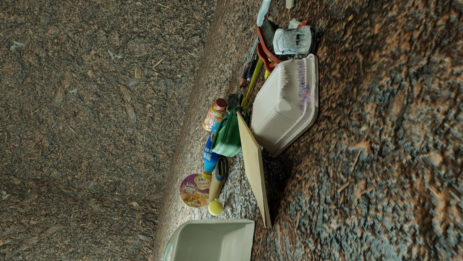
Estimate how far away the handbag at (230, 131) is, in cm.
90.0
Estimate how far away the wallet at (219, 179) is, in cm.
99.8
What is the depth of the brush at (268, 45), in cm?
71.0
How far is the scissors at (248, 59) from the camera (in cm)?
93.6
